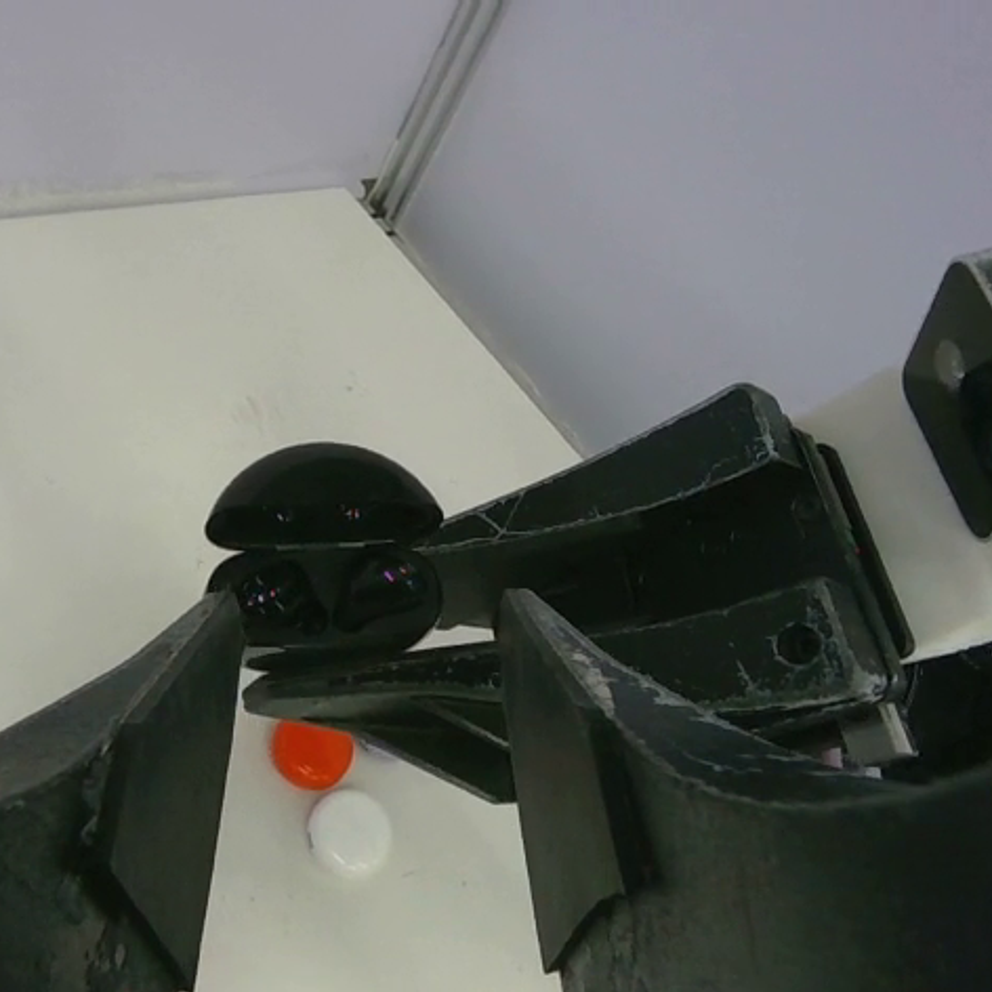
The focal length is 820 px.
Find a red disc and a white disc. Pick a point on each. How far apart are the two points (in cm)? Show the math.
Red disc: pixel (314, 749), depth ≈ 47.3 cm
White disc: pixel (349, 835), depth ≈ 45.9 cm
Offset in the image plane ≈ 4.9 cm
Depth offset = 47.3 − 45.9 = 1.4 cm
Distance = √(offset in the image plane² + depth offset²) = √(4.9² + 1.4²) = 5.1 cm
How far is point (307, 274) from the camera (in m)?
0.760
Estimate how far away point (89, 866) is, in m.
0.072
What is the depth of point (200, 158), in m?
0.732
